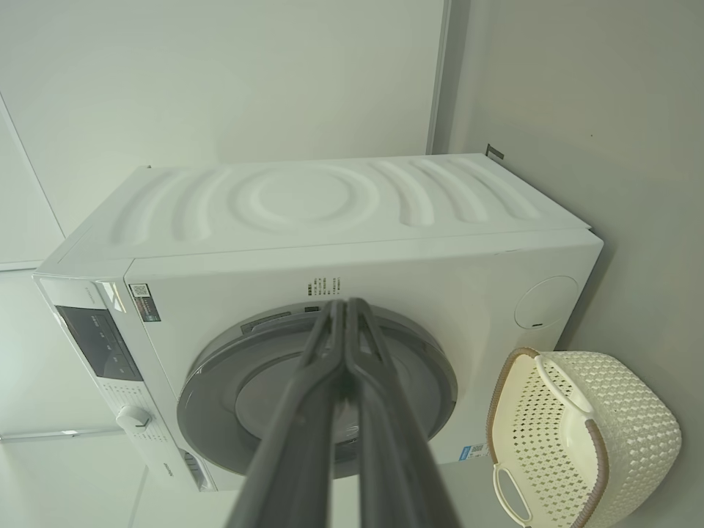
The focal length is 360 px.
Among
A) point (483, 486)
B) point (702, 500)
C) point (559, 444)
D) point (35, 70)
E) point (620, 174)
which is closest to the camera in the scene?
point (702, 500)

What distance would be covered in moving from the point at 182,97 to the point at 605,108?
92.2 cm

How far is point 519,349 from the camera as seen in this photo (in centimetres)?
56.9

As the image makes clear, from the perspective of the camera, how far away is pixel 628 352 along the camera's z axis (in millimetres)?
527

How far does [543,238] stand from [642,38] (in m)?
0.297

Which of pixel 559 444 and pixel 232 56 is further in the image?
pixel 232 56

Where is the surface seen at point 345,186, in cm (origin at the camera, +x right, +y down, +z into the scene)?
(-1.2, -14.1, 65.6)

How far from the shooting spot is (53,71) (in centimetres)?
84.0

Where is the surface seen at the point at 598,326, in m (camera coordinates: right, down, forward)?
(0.400, 0.102, 0.583)

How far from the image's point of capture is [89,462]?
132.8 cm

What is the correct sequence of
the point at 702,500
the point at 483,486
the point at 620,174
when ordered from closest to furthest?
the point at 702,500 < the point at 620,174 < the point at 483,486

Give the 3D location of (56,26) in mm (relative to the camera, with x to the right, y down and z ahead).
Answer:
(-683, -551, 796)

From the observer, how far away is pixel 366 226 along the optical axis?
1.785 ft

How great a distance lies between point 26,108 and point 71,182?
0.662ft

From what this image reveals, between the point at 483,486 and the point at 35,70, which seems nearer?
the point at 35,70

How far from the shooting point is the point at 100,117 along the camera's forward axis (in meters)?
0.908

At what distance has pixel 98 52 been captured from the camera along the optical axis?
837 millimetres

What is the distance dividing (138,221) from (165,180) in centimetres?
14.6

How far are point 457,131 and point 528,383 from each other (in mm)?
745

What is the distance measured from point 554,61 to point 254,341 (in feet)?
2.334

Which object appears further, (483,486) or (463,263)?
(483,486)

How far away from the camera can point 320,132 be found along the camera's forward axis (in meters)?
1.004

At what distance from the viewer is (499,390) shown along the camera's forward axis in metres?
0.641
